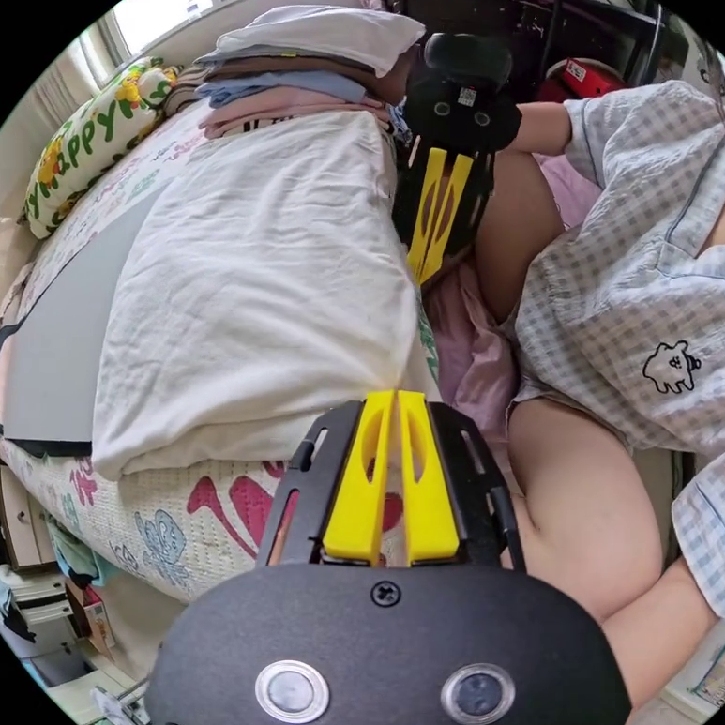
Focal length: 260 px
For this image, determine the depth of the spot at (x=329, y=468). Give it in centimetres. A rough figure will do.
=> about 8 centimetres
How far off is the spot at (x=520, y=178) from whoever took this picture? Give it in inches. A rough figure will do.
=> about 11 inches
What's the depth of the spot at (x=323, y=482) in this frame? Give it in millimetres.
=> about 76 millimetres
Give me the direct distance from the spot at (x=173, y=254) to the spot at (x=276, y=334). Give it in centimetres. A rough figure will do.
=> about 15 centimetres
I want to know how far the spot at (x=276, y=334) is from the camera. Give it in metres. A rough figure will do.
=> about 0.19 metres
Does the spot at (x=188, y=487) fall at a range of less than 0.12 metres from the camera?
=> no
